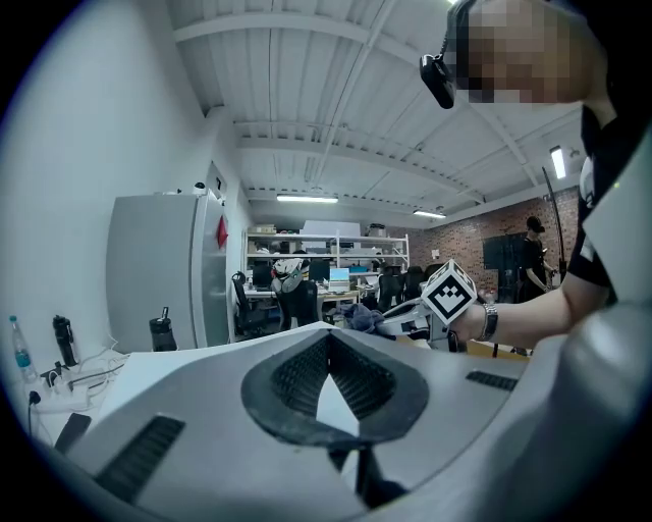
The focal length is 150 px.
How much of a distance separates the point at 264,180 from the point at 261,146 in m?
1.210

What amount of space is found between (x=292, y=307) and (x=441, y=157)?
312.1cm

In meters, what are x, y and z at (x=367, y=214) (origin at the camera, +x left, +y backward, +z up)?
(-1.095, -4.027, 1.118)

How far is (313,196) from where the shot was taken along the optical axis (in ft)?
9.099

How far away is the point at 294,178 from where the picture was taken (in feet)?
9.282

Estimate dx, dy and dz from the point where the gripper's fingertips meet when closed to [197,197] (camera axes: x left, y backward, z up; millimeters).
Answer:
(578, -423, 310)

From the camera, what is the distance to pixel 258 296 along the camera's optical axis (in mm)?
2420

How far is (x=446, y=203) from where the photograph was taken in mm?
3515

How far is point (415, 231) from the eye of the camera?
4.942m

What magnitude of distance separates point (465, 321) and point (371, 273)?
3.251 metres

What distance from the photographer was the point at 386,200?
377.6 cm

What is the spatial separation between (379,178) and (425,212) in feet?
5.266

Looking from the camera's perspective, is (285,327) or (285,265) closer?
(285,265)

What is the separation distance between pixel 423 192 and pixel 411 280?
2103mm

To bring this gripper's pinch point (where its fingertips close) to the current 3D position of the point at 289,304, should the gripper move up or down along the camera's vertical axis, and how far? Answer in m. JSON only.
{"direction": "down", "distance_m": 0.444}

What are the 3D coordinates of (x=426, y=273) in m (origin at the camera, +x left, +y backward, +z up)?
(-1.091, -1.511, -0.199)

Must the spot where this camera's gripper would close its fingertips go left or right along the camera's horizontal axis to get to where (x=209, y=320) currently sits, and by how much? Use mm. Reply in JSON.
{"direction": "left", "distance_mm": 546}

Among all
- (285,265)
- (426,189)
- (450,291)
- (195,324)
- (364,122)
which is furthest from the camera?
(426,189)

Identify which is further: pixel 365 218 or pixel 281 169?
pixel 365 218

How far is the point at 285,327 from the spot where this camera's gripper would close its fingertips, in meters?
1.664

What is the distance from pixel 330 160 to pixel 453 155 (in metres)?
2.059

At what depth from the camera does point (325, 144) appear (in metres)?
1.911

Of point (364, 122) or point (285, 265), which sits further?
point (364, 122)

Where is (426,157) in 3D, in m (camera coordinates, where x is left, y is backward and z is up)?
(-1.624, -2.002, 1.607)

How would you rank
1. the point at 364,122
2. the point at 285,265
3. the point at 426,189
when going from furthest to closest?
the point at 426,189 > the point at 364,122 > the point at 285,265

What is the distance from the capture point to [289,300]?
148.8cm

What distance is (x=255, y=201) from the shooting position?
340.6 cm
